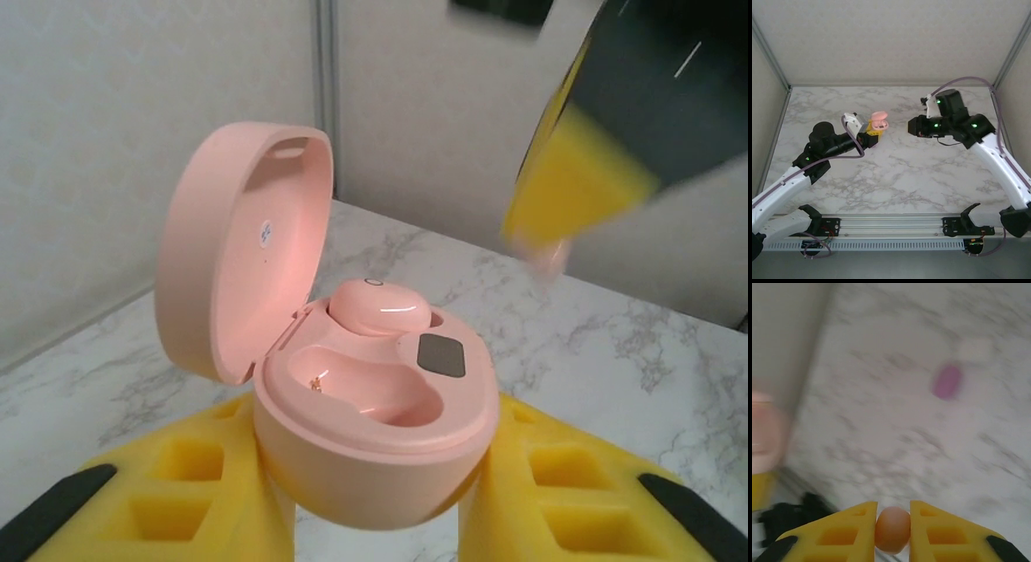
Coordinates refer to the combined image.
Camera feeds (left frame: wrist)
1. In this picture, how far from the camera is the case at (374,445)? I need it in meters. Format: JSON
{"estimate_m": 0.056}
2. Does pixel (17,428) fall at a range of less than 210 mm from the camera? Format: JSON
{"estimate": false}
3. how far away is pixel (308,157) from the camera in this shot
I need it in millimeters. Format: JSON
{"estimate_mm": 92}
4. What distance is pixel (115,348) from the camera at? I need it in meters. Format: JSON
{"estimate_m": 0.533}
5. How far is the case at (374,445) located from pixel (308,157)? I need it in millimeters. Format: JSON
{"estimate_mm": 59}
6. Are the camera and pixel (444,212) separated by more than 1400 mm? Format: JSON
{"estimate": false}
